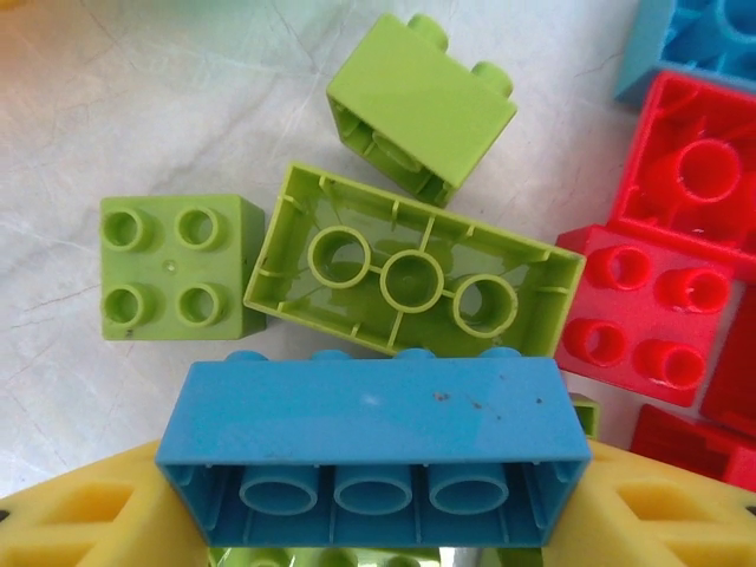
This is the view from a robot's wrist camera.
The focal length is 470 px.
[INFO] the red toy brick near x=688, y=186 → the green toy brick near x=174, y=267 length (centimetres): 11.1
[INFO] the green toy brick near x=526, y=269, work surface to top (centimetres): 2.1
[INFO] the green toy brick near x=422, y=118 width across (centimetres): 3.1
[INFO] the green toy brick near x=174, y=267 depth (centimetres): 10.0
